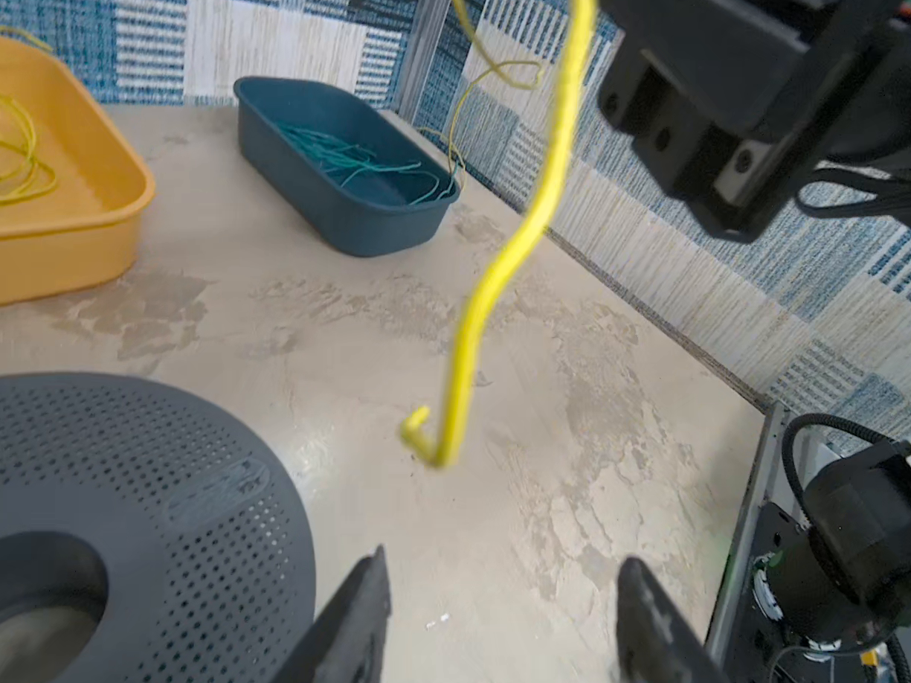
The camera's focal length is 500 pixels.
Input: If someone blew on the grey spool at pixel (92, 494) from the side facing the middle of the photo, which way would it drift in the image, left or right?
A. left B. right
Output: A
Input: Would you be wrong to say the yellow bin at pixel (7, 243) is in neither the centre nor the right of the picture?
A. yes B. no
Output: B
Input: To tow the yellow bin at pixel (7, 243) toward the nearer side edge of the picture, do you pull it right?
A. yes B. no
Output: B
